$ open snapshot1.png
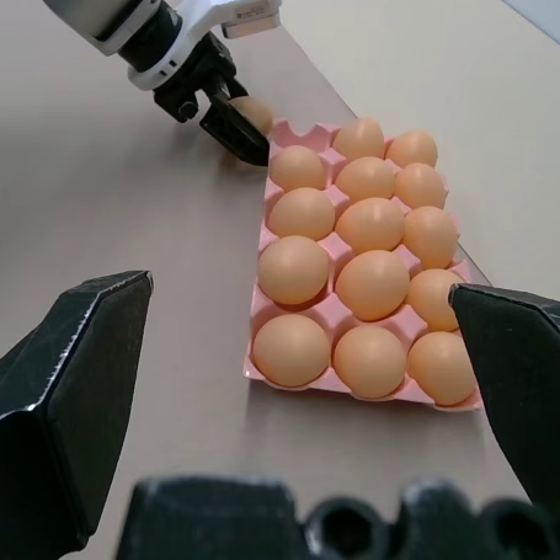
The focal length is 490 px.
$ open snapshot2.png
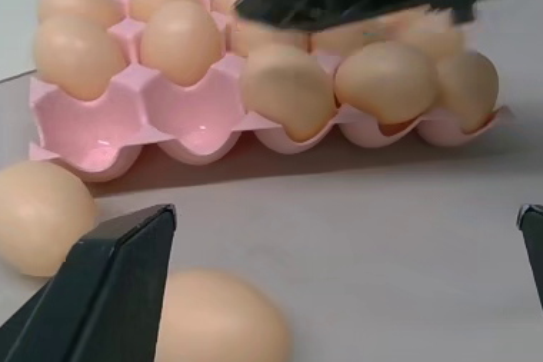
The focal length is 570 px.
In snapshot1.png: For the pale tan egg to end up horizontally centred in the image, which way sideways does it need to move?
left

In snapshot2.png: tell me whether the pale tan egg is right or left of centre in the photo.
left

